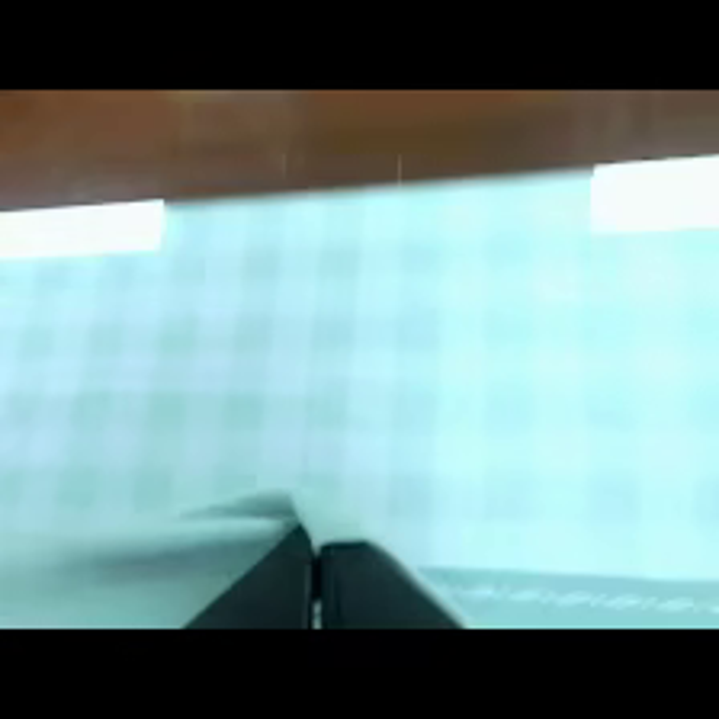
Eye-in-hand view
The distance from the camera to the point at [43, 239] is 81 cm.
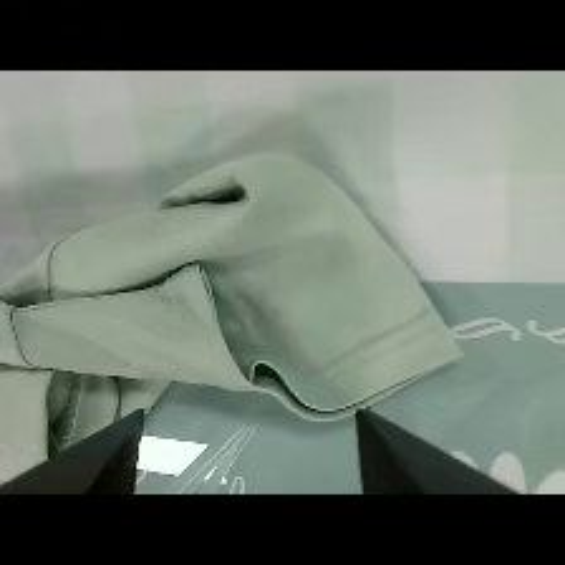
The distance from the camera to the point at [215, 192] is 28 cm.
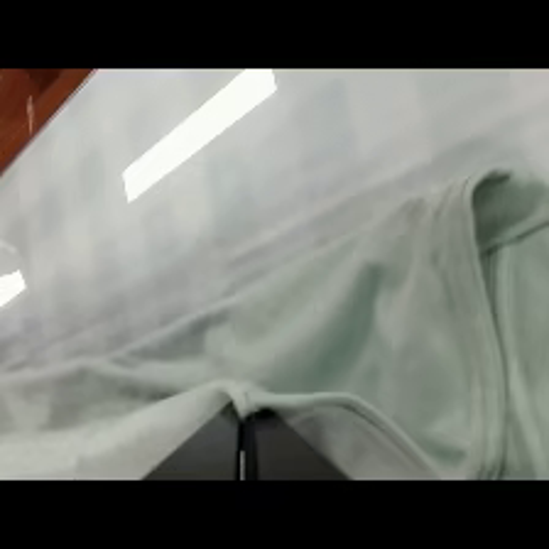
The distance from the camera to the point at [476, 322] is 27 cm.
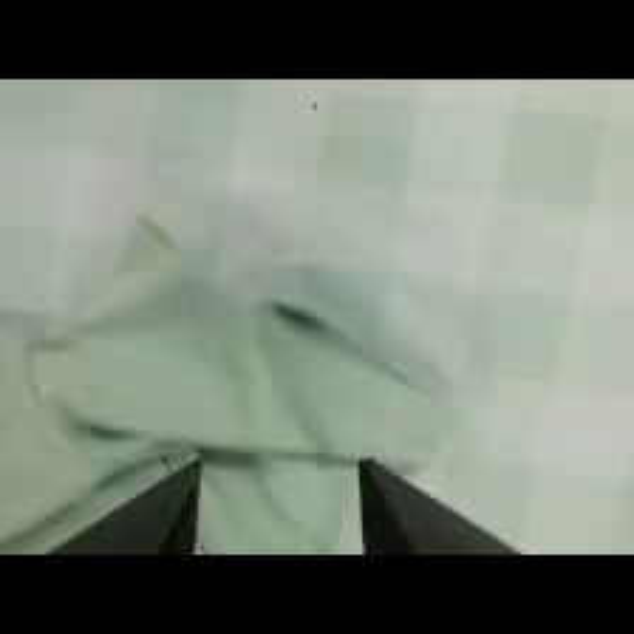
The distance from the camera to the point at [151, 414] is 31 cm.
